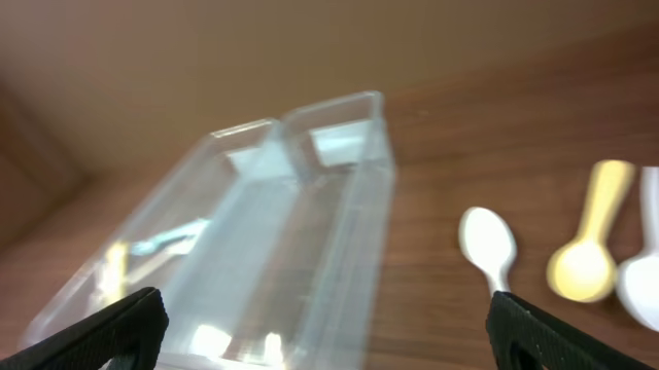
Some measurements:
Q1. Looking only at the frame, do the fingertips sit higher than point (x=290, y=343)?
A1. Yes.

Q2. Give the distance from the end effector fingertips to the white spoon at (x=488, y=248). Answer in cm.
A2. The gap is 22.4cm.

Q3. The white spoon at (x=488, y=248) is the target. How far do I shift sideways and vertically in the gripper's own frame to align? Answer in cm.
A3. The alignment correction needed for the white spoon at (x=488, y=248) in the gripper's frame is 13.2cm to the right and 9.1cm down.

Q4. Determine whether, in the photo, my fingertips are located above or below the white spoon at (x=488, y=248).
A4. The fingertips appear below the white spoon at (x=488, y=248) in the photo.

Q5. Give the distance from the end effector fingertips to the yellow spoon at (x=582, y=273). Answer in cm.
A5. The gap is 22.1cm.

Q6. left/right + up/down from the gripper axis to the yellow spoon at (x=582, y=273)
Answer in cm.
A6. The gripper should go 17.5cm to the right and 7.9cm down.

